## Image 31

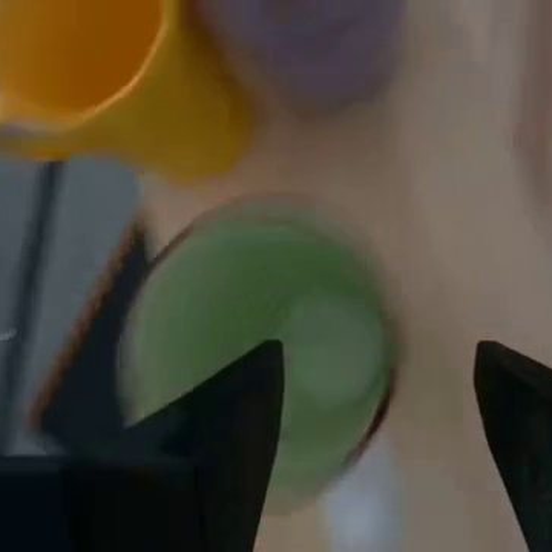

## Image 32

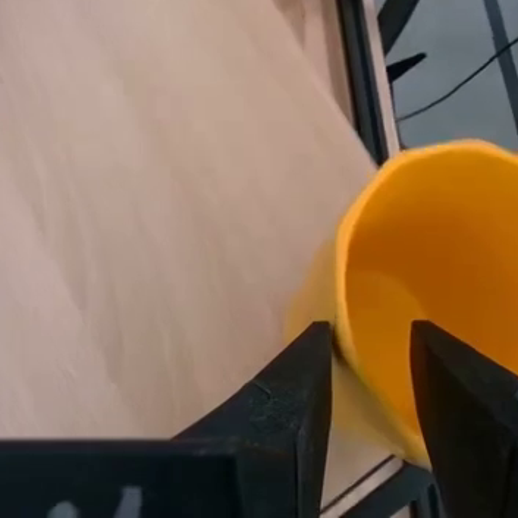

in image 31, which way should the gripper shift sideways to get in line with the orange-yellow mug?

Left.

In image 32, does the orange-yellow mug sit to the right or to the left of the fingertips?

Right.

